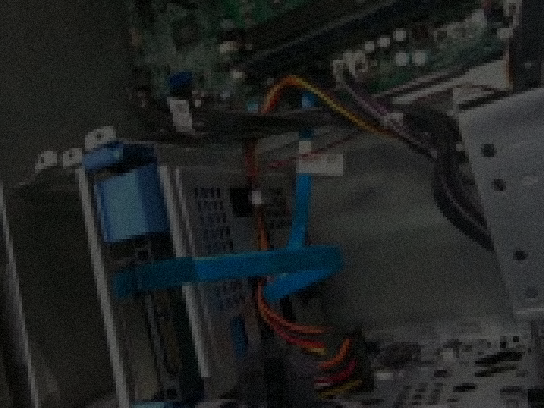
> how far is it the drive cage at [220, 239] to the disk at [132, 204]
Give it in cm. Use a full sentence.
The straight-line distance between the drive cage at [220, 239] and the disk at [132, 204] is 5.0 centimetres.
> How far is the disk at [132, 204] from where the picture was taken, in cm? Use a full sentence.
Along the camera's viewing axis, the disk at [132, 204] is 20.7 centimetres out.
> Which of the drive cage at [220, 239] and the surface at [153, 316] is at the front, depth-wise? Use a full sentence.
Comparing the drive cage at [220, 239] and the surface at [153, 316], the smaller distance from the camera belongs to the surface at [153, 316].
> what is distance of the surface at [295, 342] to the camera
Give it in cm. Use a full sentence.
The distance from the camera to the surface at [295, 342] is 24.4 centimetres.
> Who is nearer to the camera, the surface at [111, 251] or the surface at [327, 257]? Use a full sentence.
Comparing how far the surface at [111, 251] and the surface at [327, 257] are from the camera, the nearer is the surface at [327, 257].
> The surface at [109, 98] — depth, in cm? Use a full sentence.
The camera's distance to the surface at [109, 98] comes out to 33.9 centimetres.
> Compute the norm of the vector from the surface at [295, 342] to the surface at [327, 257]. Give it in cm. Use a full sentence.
The surface at [327, 257] lies at a distance from the surface at [295, 342] of about 7.8 centimetres.
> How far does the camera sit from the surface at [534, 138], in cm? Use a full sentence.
The z-distance from the camera to the surface at [534, 138] is 14.2 centimetres.
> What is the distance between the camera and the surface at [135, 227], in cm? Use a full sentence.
The surface at [135, 227] sits 20.6 centimetres from the camera.
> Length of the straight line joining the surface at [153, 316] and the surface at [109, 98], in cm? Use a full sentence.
The surface at [153, 316] and the surface at [109, 98] are 18.6 centimetres apart.
